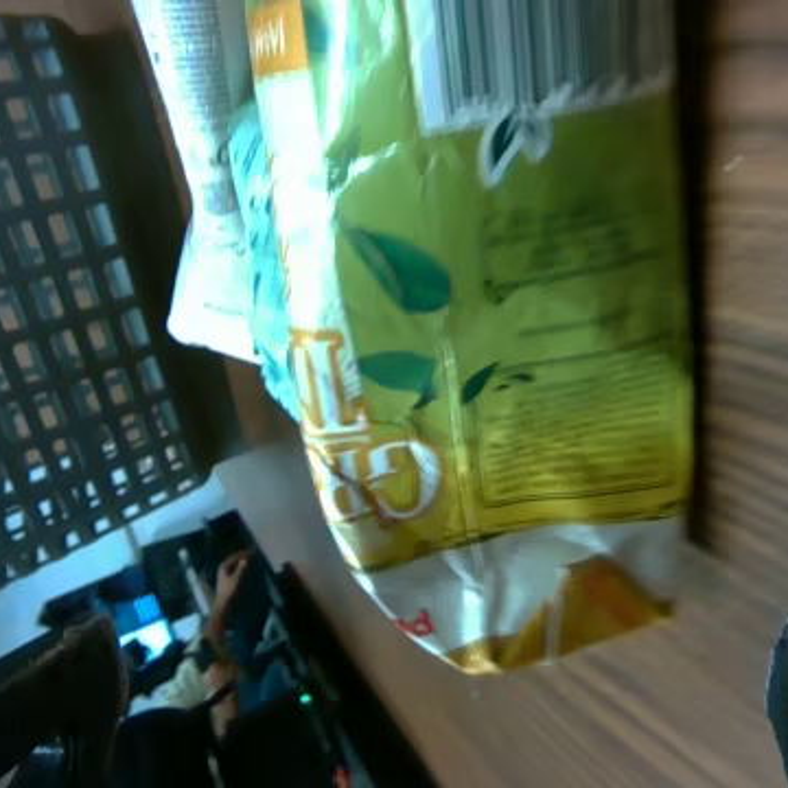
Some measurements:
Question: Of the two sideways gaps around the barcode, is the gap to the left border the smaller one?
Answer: no

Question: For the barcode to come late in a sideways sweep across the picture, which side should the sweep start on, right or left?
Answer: left

